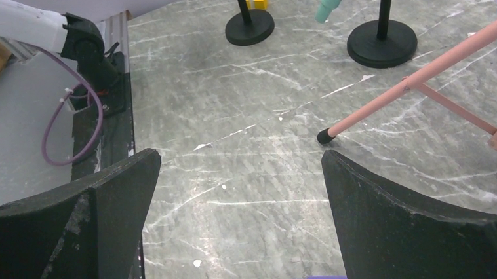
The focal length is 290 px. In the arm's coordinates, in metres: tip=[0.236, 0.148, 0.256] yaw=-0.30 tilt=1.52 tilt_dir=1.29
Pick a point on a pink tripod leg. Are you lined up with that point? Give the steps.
Pink tripod leg: at (425, 76)
Spot straight below the gripper: (291, 256)
Offset right in the picture ≈ 0.157 m
Offset up in the picture ≈ 0.125 m
Picture right, in the arm's axes = (cos(yaw), sin(yaw)) = (cos(-0.30), sin(-0.30)) = (0.955, -0.296)
Picture up, in the arm's axes = (-sin(yaw), cos(yaw)) = (0.296, 0.955)
Move = offset right × picture right + offset up × picture up = 0.157 × (0.955, -0.296) + 0.125 × (0.296, 0.955) = (0.187, 0.073) m
Target = tip + move = (0.236, 0.148) + (0.187, 0.073) = (0.423, 0.221) m
Distance to move = √(0.187² + 0.073²) = 0.201 m
Lined up (within 0.02 m)? 0.201 ≥ 0.02, so no
